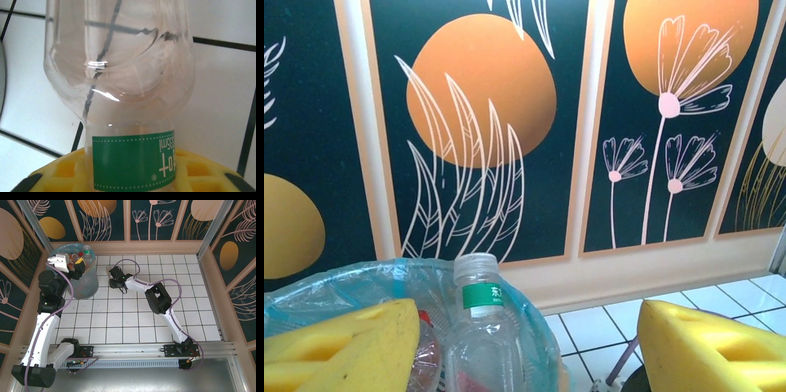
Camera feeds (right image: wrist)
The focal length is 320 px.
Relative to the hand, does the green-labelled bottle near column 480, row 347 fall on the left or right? left
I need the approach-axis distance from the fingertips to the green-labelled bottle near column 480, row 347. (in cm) 9.1 centimetres
